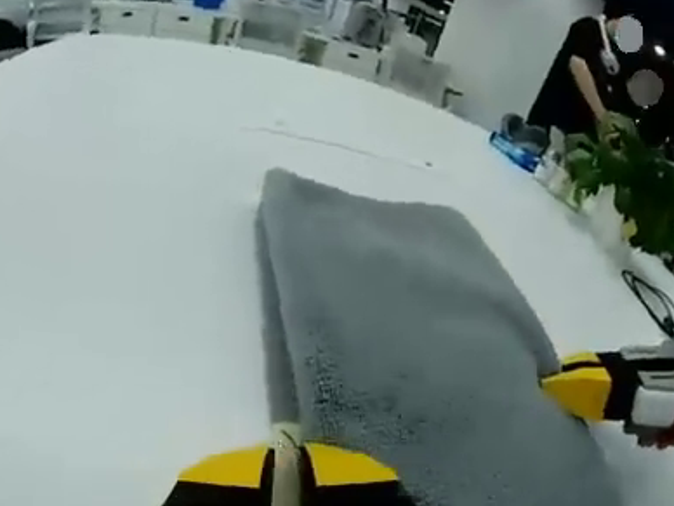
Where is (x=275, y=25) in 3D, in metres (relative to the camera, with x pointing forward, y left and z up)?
(2.236, 0.397, 1.627)

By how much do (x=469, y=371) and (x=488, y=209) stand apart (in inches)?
12.71

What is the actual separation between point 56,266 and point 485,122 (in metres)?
3.30

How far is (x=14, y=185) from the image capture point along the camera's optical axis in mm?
173

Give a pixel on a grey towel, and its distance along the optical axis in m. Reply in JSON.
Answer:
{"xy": [428, 352], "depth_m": 0.161}

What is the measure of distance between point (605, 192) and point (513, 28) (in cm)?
292.9

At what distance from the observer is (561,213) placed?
2.131ft

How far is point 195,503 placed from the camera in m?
0.07

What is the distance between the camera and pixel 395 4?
16.589 feet

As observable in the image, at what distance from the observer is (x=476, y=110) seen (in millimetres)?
2958

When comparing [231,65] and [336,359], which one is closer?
[336,359]

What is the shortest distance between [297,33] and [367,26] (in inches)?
42.64

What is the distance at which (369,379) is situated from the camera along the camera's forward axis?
13.9 centimetres

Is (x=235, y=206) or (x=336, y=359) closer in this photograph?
(x=336, y=359)

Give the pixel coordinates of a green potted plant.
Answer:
(636, 169)

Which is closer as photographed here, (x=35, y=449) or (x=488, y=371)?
(x=35, y=449)

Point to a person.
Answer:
(589, 56)

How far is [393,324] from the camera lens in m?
0.17

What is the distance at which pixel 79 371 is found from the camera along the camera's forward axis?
0.365ft

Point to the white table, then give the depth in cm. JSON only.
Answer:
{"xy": [2, 256], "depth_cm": 13.1}

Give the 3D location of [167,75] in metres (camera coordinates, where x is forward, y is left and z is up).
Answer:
(0.454, 0.240, 0.265)
